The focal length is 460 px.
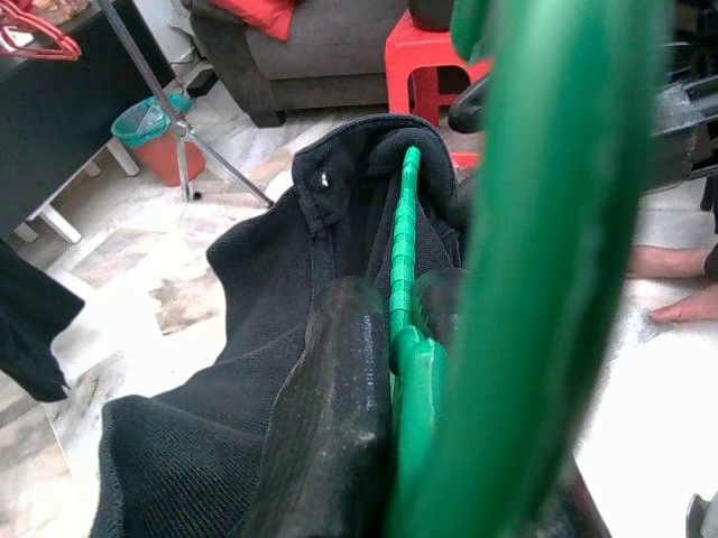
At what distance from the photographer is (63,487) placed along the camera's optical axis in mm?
1035

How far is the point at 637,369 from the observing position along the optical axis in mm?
916

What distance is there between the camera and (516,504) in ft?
0.202

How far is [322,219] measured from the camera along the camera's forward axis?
0.599ft

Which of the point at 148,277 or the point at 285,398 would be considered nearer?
the point at 285,398

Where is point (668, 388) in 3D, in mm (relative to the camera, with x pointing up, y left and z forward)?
(-228, -585, 880)

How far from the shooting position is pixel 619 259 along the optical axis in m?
0.055

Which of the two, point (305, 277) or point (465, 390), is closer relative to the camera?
point (465, 390)

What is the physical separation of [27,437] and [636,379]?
1.432 metres

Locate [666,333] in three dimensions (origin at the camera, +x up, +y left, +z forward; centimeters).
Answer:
(-13.1, -62.6, 94.5)

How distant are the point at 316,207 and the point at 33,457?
131.0 centimetres

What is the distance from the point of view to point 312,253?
18.8 centimetres

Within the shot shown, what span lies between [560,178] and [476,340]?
2.3 centimetres

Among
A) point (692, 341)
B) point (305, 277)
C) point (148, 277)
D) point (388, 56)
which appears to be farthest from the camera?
point (148, 277)

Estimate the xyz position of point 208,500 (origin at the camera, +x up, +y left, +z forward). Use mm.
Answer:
(-45, 31, 90)

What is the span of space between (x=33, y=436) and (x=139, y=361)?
0.995 feet

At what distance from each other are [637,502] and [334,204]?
2.864 feet

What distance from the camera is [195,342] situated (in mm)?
1206

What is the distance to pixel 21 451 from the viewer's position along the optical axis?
1.130 m

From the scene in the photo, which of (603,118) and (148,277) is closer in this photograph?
(603,118)

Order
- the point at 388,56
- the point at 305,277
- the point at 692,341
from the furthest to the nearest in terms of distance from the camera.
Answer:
1. the point at 388,56
2. the point at 692,341
3. the point at 305,277

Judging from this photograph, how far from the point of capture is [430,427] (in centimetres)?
7.0

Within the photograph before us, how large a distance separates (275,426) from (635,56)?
0.207 ft
